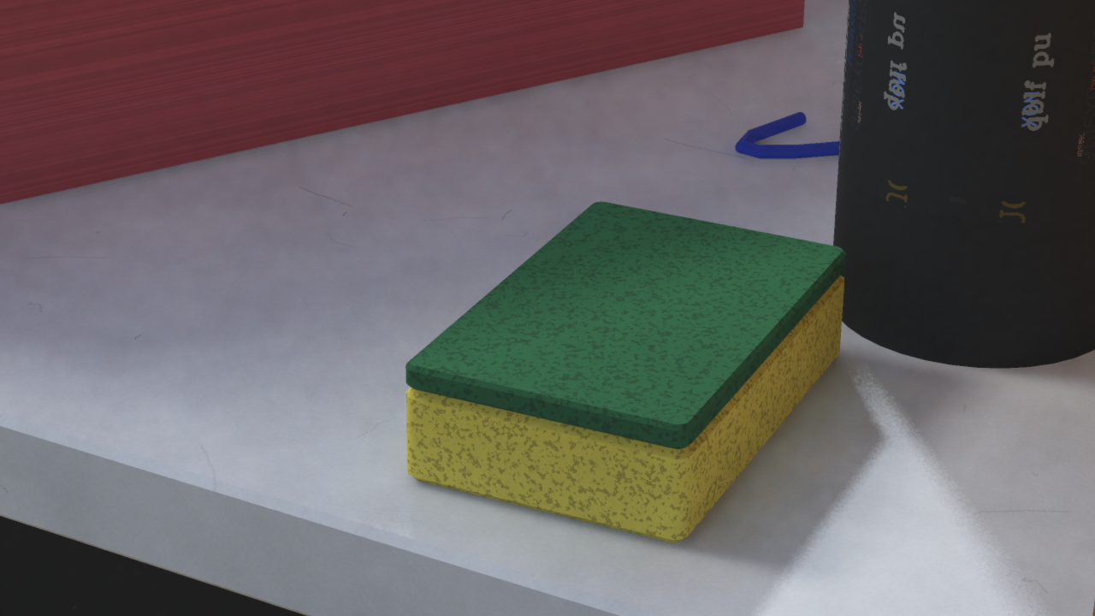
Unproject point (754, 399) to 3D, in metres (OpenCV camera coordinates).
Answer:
(0.048, 0.021, 0.591)

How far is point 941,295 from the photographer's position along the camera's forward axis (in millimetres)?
641

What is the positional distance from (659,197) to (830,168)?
0.187 ft

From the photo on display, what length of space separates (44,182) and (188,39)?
0.193 ft

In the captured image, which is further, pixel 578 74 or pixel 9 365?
pixel 578 74

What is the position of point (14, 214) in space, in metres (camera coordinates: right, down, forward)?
(-0.151, -0.027, 0.728)

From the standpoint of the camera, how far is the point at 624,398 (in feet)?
1.851

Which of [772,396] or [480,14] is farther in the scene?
[480,14]

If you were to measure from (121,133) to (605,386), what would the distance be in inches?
9.19

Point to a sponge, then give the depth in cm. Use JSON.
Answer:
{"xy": [626, 369], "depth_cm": 57.7}

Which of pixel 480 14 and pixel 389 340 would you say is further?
pixel 480 14

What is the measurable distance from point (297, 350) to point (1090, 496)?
0.660 ft

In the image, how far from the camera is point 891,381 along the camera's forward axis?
640 mm

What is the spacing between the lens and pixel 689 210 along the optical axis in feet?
2.414

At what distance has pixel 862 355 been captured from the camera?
653 millimetres

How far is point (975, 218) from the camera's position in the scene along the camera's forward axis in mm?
630

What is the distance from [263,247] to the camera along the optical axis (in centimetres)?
70.9

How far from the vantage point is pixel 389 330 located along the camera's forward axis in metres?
0.663
